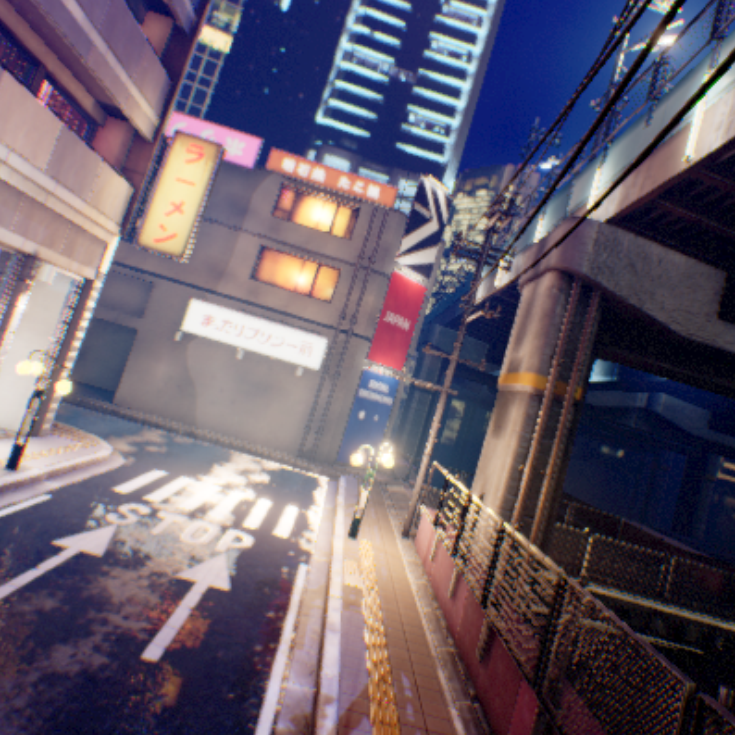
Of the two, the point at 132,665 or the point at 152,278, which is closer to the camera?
the point at 132,665

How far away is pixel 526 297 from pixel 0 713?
14792 mm

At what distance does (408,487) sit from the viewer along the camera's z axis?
24275 millimetres

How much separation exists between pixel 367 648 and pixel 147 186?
13.1 meters

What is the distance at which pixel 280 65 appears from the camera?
54896 millimetres

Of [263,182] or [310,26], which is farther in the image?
[310,26]

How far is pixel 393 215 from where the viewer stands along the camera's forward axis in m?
26.6

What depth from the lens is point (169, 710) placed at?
6487 mm

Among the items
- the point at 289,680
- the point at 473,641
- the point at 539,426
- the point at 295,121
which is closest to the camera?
the point at 289,680

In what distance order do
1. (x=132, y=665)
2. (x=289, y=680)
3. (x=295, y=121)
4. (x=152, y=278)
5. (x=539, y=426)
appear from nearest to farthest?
(x=132, y=665)
(x=289, y=680)
(x=539, y=426)
(x=152, y=278)
(x=295, y=121)

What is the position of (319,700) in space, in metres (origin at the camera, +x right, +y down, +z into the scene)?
(-0.51, 3.72, 7.01)

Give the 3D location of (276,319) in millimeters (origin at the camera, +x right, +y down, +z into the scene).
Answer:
(-3903, -2208, 26292)

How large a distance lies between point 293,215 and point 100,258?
1235 centimetres

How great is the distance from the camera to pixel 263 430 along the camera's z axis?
26.1 m

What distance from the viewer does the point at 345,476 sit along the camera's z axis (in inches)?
949

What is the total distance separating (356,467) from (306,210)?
12.1 meters

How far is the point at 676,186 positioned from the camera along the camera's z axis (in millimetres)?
12209

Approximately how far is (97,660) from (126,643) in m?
0.53

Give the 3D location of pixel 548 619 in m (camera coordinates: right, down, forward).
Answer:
(1.86, 2.53, 6.10)

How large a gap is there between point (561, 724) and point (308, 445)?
21273 millimetres

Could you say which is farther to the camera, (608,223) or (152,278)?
(152,278)

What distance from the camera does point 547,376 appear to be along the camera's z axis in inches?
585

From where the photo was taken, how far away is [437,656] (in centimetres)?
912
